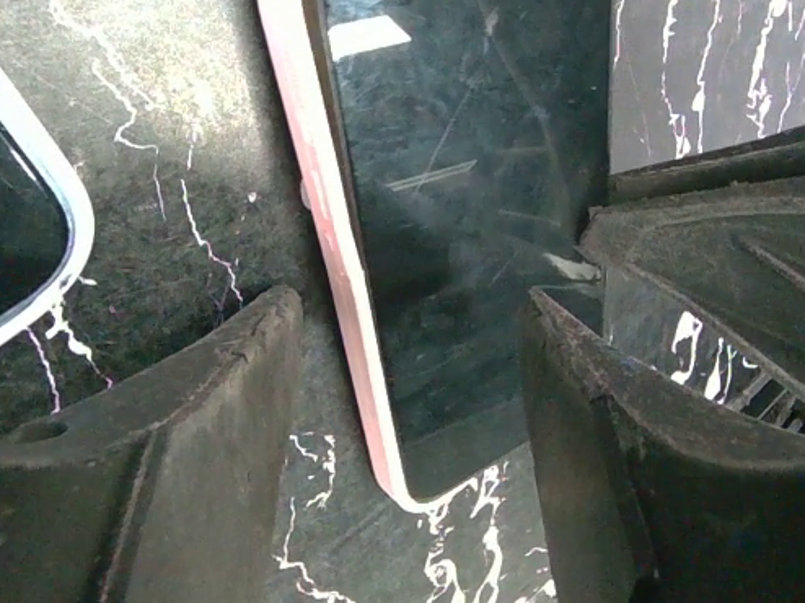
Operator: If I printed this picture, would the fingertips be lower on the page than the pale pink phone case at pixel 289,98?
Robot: Yes.
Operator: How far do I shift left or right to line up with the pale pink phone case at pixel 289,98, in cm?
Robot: For the pale pink phone case at pixel 289,98: 2.0 centimetres left.
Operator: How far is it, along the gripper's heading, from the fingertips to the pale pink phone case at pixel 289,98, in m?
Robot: Looks like 0.016 metres.
